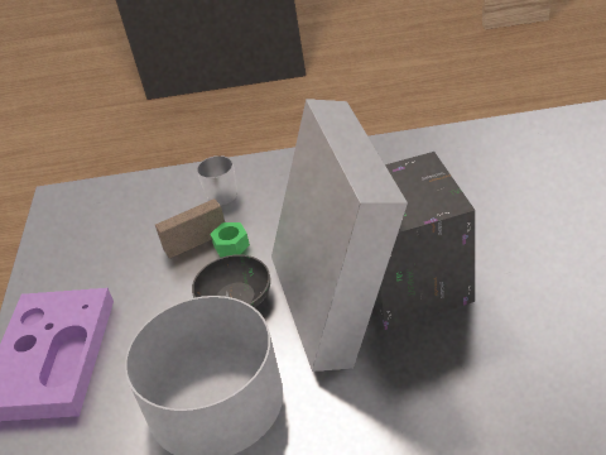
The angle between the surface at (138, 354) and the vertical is 0°.
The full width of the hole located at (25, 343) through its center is 2.4 cm.
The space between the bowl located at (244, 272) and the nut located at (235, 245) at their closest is 2.4 cm.
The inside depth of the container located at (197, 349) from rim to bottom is 7.3 cm.
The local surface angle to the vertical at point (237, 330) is 0°.
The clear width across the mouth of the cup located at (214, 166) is 4.4 cm.
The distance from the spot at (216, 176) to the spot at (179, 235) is 12.5 cm.
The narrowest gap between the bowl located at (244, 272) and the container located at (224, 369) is 2.7 cm.
